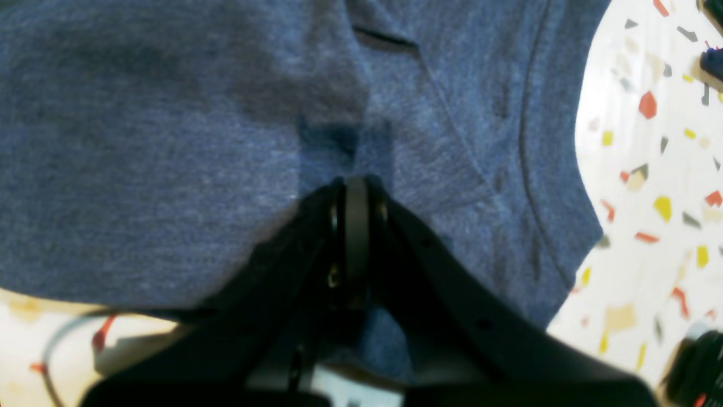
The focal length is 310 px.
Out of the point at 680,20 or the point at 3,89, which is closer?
the point at 3,89

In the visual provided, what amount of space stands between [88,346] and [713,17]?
0.30m

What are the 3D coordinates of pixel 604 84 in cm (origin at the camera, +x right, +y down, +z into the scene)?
(10.7, -5.2, 13.5)

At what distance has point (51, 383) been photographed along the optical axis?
9.4cm

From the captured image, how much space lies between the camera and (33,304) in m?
0.09

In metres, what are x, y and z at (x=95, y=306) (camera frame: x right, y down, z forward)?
(-0.084, 0.032, 0.097)

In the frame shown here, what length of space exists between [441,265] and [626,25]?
15.1cm

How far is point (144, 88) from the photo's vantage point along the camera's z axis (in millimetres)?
91

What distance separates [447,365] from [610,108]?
14.0 centimetres

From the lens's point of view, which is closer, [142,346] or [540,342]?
[540,342]

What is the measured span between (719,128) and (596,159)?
3.15 inches

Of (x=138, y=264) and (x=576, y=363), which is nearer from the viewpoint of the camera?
(x=576, y=363)

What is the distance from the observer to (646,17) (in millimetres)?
138

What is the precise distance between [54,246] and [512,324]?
119 millimetres

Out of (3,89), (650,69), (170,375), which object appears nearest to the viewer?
(170,375)

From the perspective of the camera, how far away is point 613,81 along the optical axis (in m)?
0.14

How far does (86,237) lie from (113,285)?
0.055 feet

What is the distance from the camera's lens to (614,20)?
13.5 cm

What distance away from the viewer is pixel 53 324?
94 millimetres

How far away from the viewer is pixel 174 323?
0.10 metres

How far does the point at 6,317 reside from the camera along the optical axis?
3.59 inches

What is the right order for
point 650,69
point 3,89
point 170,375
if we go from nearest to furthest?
1. point 170,375
2. point 3,89
3. point 650,69

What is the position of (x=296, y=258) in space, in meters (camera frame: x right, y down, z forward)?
(-0.016, 0.013, 0.075)
